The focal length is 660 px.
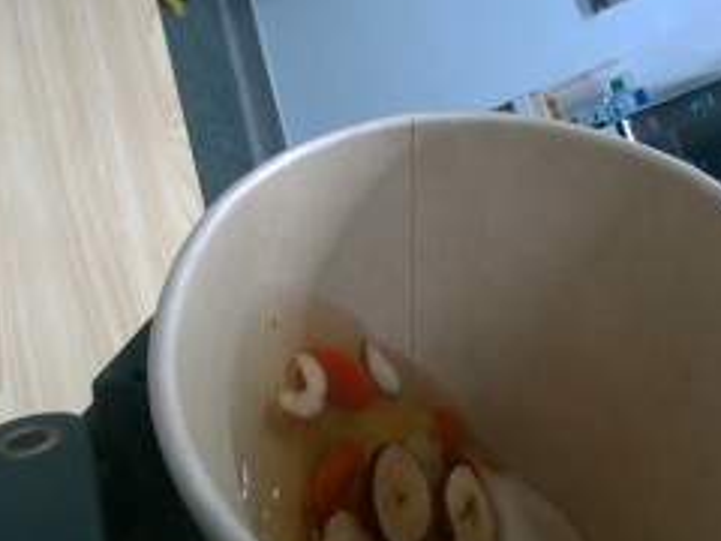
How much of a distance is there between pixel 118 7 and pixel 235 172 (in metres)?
1.103

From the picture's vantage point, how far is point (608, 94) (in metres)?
1.427

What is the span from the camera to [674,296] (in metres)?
0.091

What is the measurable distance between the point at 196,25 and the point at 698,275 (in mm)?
1763

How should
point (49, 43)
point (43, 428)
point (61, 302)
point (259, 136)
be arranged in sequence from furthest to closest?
1. point (259, 136)
2. point (49, 43)
3. point (61, 302)
4. point (43, 428)

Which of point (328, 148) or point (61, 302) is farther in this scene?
point (61, 302)

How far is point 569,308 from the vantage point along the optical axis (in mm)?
112

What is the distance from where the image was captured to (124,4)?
20.54 inches

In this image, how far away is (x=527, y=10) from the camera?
1405 millimetres

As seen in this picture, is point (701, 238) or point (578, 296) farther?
point (578, 296)

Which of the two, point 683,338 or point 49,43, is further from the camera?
point 49,43

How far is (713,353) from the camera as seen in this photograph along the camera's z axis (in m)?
0.086

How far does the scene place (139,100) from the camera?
500 millimetres

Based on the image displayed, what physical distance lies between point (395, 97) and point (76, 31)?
1.155 metres

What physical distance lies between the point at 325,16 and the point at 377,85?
0.785ft

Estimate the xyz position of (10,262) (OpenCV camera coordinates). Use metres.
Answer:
(-0.188, -0.004, 0.368)

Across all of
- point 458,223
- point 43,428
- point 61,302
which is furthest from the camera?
point 61,302

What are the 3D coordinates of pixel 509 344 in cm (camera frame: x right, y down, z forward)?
(2.9, 1.4, 12.4)

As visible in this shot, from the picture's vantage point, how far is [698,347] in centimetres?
8.8

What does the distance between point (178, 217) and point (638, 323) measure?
0.433m

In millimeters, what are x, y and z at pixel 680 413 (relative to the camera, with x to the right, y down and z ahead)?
(46, 21, 91)

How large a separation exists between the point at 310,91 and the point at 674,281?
1650 mm

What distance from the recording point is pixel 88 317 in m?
0.399
